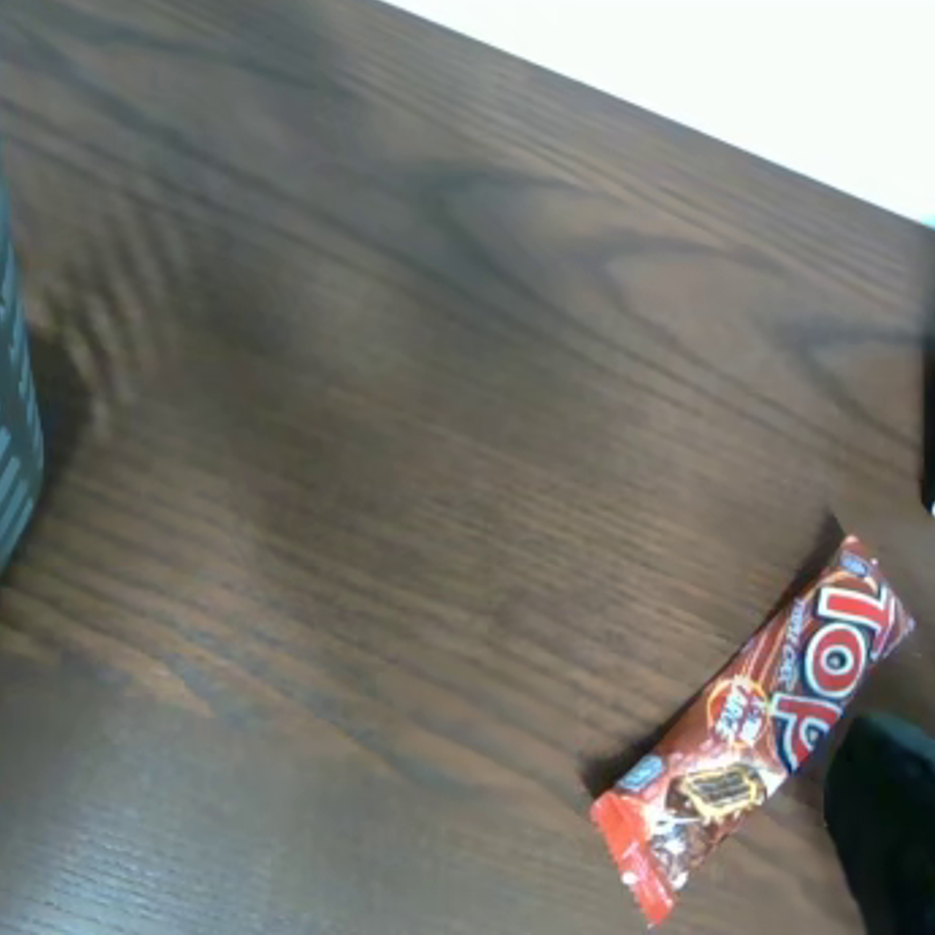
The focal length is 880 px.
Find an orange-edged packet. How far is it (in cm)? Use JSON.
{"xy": [746, 733], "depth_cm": 34.2}
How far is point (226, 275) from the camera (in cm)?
37.7
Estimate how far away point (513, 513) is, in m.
0.373
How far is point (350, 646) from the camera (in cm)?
34.2
